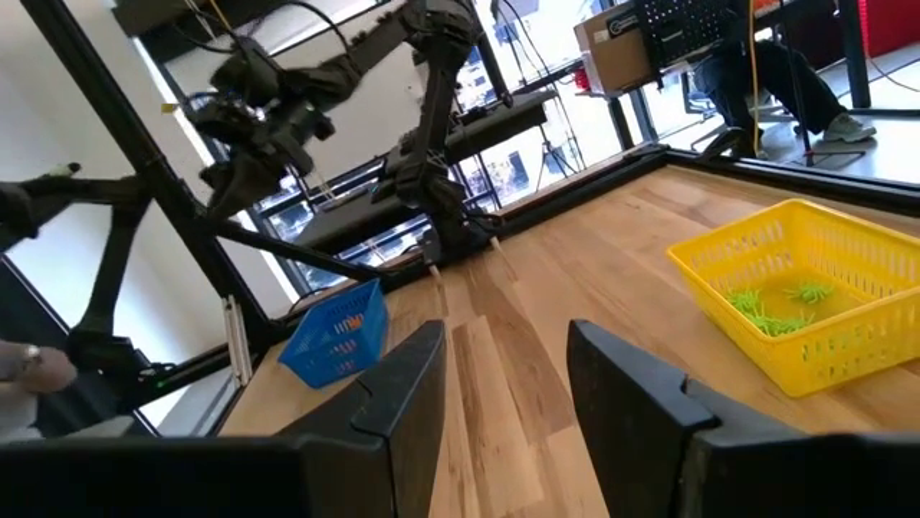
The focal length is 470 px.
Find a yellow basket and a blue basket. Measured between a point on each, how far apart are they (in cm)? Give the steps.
Yellow basket: pixel (799, 243), depth: about 37.3 cm
Blue basket: pixel (334, 347), depth: about 53.3 cm
Offset in the image plane: about 43.6 cm
Depth offset = 53.3 - 37.3 = 16.0 cm
Straight-line distance = sqrt(offset in the image plane^2 + depth offset^2) = sqrt(43.6^2 + 16.0^2) = 46.4 cm
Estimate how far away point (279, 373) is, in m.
0.659
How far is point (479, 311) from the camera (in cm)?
57.0
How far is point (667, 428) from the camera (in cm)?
6.4
